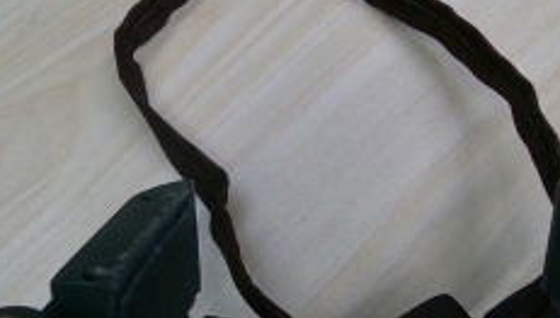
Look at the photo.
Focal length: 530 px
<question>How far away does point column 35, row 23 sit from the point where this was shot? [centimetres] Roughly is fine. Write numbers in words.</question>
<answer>nineteen centimetres</answer>
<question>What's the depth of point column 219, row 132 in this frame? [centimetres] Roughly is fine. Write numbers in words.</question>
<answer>seventeen centimetres</answer>
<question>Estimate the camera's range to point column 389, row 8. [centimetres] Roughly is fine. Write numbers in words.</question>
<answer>eighteen centimetres</answer>
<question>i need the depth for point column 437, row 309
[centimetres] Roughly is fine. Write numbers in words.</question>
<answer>eleven centimetres</answer>
